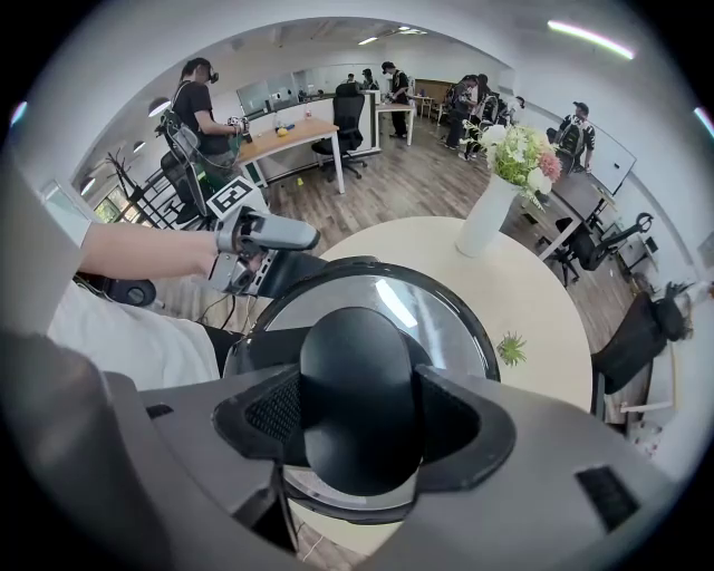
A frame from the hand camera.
1. Can you estimate how far the point seen at (298, 271) is from the point seen at (357, 374)? (in millimeters)
about 197 mm
2. Out of the point seen at (298, 271) and the point at (335, 213), which one is the farther away?
the point at (335, 213)
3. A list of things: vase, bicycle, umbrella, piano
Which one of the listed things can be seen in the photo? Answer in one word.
Vase
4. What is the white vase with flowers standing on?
The white vase is standing on the round, pale table.
5. For the point seen at (357, 374) and the point at (249, 176), which is farther from the camera?
the point at (249, 176)
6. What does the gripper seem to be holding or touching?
A rounded black knob on a clear lid
7. What's the range from the camera to the small green sprig seen at (512, 349)? (in millimeters)
about 252 mm
